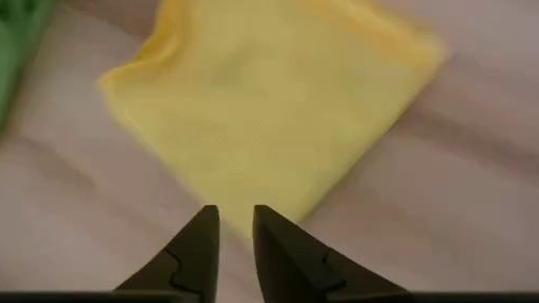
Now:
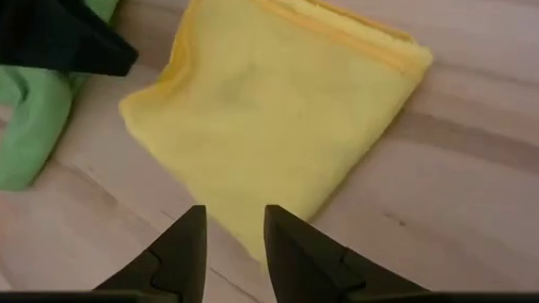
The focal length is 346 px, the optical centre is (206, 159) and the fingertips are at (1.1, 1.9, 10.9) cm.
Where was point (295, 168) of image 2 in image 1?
[296, 160]
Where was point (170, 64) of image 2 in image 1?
[156, 35]
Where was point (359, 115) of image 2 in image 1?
[367, 111]
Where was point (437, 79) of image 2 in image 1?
[446, 76]
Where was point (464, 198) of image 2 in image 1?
[460, 197]
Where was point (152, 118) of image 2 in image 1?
[137, 97]
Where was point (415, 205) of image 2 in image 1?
[414, 201]
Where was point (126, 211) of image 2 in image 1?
[99, 192]
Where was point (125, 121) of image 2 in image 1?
[105, 97]
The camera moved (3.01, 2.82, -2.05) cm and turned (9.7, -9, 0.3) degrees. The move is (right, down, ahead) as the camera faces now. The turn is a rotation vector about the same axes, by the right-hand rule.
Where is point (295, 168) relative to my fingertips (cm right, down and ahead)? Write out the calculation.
Match in image 1: (296, 160)
Lens distortion: small
With the camera's turn undone = (296, 160) rotated by (-9.7, 9, -0.3) degrees = (359, 220)
Shift in x = 359 - 295 = 64 px
Pixels from centre = 359 - 206 = 153 px
Depth = (focal length * move right - pixels from centre * move ahead) / shift = (346 * 3.01 - 153 * (-2.05)) / 64 = (1041.46 - (-313.65)) / 64 = 1355.11 / 64 = 21.2 cm
Right of the camera = (x - centre x) * depth / focal length = (295 - 206) * 21.2 / 346 = 5.5 cm
Down from the camera = (y - centre y) * depth / focal length = (168 - 159) * 21.2 / 346 = 0.6 cm
Offset = (right, down, depth) - fingertips = (5.5, 0.6, 21.2) - (1.1, 1.9, 10.9) = (4.4, -1.3, 10.3) cm
Is that point where the fingertips would close? no
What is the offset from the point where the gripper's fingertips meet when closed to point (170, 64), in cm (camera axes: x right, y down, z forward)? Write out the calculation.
Match in image 1: (156, 35)
Lens distortion: small
With the camera's turn undone = (156, 35) rotated by (-9.7, 9, -0.3) degrees = (211, 99)
Shift in x = 211 - 170 = 41 px
Pixels from centre = 211 - 206 = 5 px
Depth = (focal length * move right - pixels from centre * move ahead) / shift = (346 * 3.01 - 5 * (-2.05)) / 41 = (1041.46 - (-10.25)) / 41 = 1051.71 / 41 = 25.7 cm
Right of the camera = (x - centre x) * depth / focal length = (170 - 206) * 25.7 / 346 = -2.7 cm
Down from the camera = (y - centre y) * depth / focal length = (64 - 159) * 25.7 / 346 = -7.1 cm
Offset = (right, down, depth) - fingertips = (-2.7, -7.1, 25.7) - (1.1, 1.9, 10.9) = (-3.8, -9.0, 14.8) cm
Is that point where the fingertips would close? no
